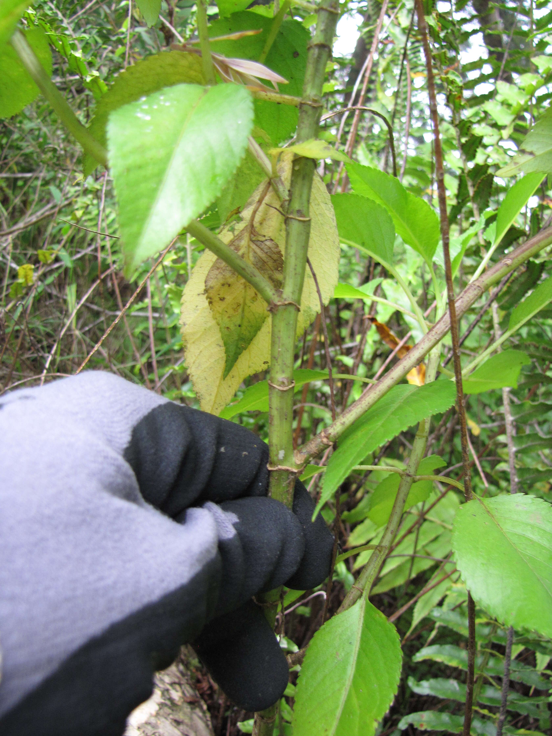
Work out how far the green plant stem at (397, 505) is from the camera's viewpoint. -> Roughly 237 millimeters.
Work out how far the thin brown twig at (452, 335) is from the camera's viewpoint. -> Roughly 191 millimeters.
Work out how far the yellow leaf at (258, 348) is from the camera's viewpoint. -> Roughly 230 millimeters.
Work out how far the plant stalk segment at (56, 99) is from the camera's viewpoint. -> Roughly 165 millimeters.
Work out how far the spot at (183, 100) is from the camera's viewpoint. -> Roughly 152 millimeters.
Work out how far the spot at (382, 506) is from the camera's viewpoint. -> Roughly 285 millimeters.
